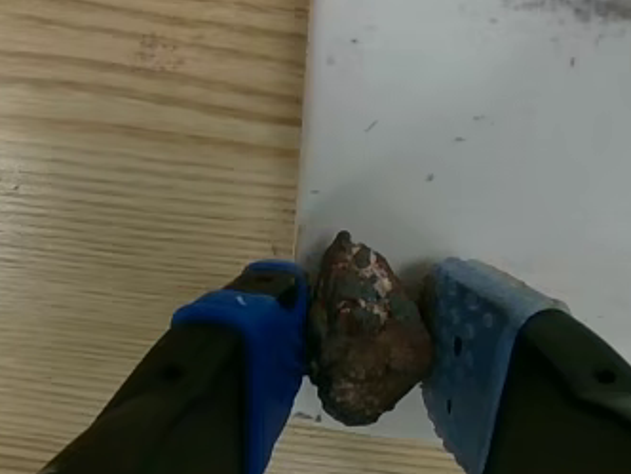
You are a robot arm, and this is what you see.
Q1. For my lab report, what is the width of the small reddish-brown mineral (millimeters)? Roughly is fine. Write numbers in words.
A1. twenty millimetres

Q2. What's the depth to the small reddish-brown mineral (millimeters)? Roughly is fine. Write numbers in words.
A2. one hundred twenty-four millimetres

